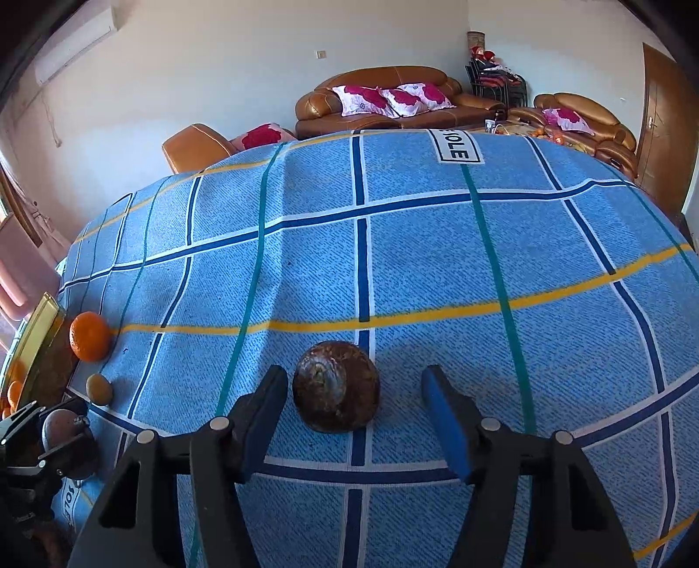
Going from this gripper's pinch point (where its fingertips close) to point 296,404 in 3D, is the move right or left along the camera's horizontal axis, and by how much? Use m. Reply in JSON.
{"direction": "left", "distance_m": 0.026}

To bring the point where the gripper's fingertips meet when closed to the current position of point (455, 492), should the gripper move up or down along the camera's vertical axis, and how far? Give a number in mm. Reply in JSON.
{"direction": "down", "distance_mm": 43}

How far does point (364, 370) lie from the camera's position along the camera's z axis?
0.108 meters

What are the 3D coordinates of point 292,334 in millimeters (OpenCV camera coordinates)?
(-34, 19, 149)

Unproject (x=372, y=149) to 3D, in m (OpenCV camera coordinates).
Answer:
(0.015, -0.117, 0.183)

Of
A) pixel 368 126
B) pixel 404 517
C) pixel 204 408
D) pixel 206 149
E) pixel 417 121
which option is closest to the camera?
pixel 404 517

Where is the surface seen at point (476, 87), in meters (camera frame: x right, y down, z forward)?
(1.608, -2.776, 2.371)

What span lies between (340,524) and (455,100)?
3335 mm

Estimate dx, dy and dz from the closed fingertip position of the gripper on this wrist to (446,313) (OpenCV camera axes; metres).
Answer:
(0.048, -0.030, 0.005)

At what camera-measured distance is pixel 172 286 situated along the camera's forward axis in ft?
0.651

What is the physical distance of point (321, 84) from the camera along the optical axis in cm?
194.1

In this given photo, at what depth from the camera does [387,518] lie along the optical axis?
0.083m

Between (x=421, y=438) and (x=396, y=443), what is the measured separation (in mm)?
11

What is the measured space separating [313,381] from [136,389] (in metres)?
0.145

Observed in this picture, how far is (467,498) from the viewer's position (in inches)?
3.20

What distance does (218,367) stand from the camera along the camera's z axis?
0.470 ft

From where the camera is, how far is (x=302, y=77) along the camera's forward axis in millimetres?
1850

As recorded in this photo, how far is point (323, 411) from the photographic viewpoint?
0.102 m

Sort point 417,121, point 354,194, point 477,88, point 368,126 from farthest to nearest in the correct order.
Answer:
point 477,88 → point 417,121 → point 368,126 → point 354,194

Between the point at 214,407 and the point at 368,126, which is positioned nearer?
the point at 214,407

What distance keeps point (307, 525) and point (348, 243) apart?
0.523 ft

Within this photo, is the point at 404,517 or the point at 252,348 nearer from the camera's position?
the point at 404,517

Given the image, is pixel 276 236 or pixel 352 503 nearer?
pixel 352 503

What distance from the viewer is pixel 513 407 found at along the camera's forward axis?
0.320 feet

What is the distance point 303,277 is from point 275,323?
0.118ft

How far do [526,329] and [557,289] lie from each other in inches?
1.34

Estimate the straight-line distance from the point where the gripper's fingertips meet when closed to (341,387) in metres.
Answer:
0.027
